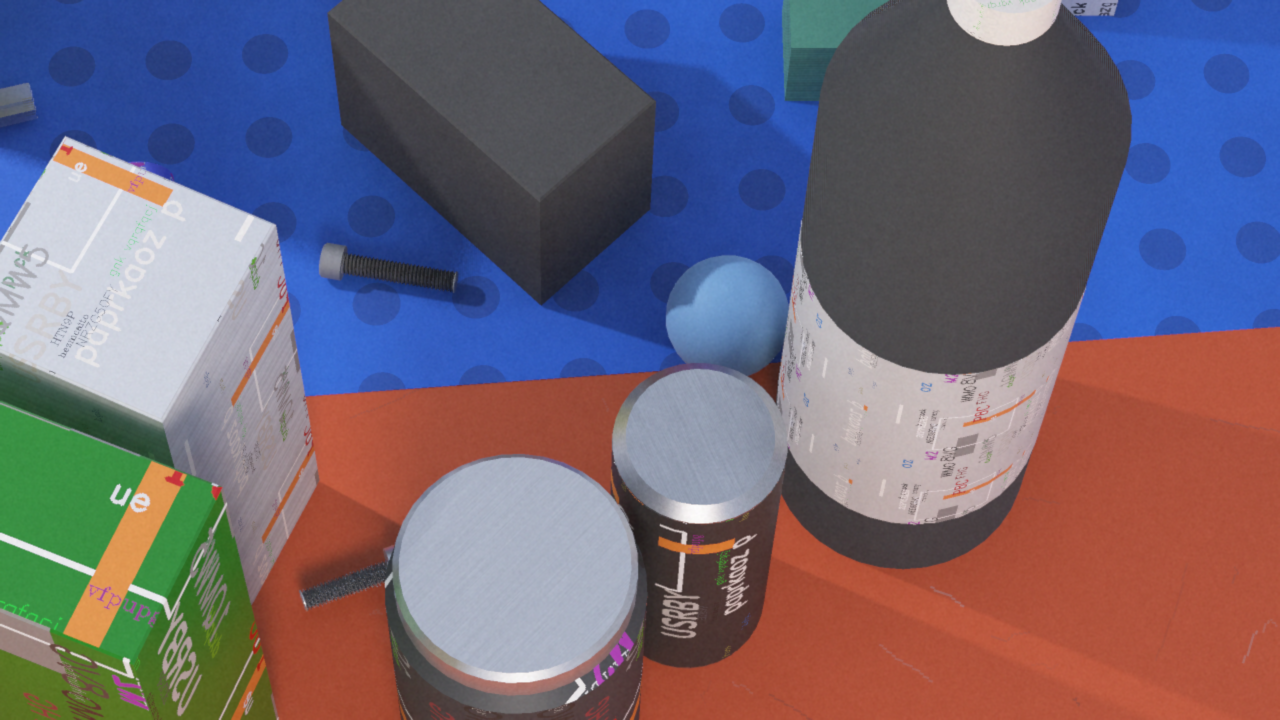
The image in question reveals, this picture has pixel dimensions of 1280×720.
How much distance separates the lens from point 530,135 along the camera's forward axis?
1.071 m

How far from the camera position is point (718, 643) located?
3.460 ft

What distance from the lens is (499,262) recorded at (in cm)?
113.3

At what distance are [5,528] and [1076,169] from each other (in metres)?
0.309

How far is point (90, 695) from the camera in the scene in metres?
0.908

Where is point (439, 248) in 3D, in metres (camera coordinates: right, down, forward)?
(-0.071, -0.040, 1.141)

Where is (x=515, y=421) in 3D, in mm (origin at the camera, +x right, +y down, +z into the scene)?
(-43, 21, 1113)

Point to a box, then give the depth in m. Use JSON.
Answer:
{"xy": [499, 126], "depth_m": 1.073}

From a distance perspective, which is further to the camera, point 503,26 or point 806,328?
point 503,26

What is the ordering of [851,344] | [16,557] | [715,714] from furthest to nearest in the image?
[715,714] > [851,344] > [16,557]

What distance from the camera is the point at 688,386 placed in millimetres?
972

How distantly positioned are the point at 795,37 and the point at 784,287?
89mm

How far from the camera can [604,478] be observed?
3.622ft

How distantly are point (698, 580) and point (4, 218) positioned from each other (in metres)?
0.307

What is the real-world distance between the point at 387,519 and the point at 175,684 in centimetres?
19.0

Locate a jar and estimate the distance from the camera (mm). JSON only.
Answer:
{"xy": [516, 597], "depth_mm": 927}

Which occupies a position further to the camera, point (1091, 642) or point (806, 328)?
point (1091, 642)

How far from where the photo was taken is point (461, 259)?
113.9cm

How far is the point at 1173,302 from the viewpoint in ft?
3.733
